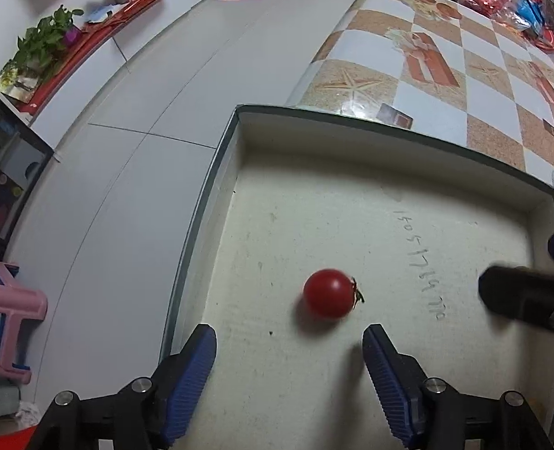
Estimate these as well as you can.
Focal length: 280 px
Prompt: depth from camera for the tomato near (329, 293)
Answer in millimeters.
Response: It's about 116 millimeters away.

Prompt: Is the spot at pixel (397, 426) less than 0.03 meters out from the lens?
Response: no

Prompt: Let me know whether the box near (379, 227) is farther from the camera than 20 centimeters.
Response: no

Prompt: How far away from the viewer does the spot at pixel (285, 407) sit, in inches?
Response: It's roughly 4.5 inches from the lens.

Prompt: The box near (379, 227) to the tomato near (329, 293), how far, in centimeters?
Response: My estimate is 5.1 centimeters.

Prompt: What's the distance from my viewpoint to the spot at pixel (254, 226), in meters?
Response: Somewhere near 0.149 meters.

